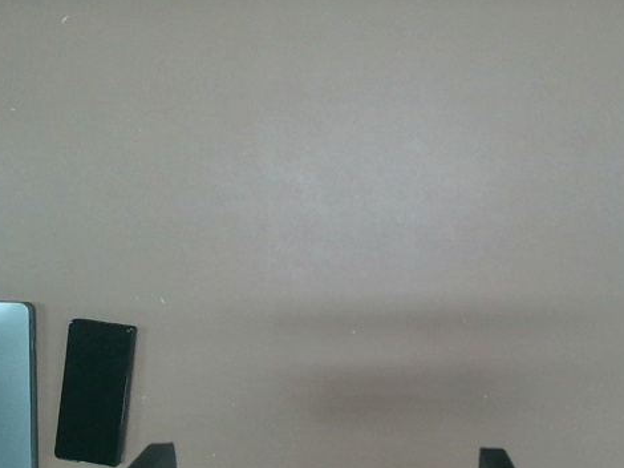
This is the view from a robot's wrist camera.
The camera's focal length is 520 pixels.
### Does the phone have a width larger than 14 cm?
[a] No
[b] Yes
[a]

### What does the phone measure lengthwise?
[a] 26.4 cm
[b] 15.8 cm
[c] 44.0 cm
[b]

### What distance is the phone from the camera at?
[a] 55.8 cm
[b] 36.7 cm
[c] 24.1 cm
[a]

